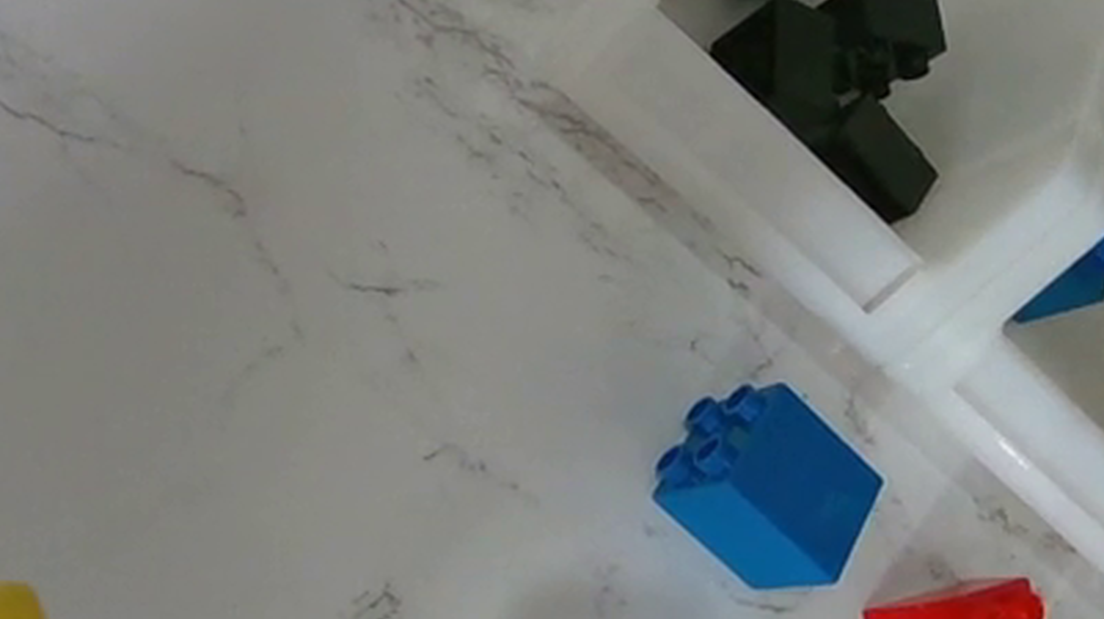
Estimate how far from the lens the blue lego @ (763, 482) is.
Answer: The camera is 249 millimetres from the blue lego @ (763, 482).
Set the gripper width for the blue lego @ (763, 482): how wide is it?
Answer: It measures about 50 millimetres.
